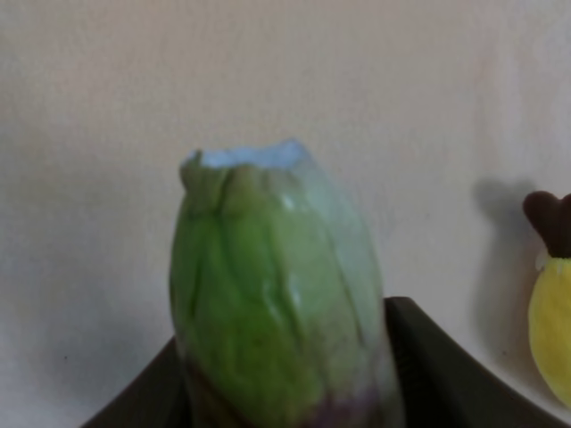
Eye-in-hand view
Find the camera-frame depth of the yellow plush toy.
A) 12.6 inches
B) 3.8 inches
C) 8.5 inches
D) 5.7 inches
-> C
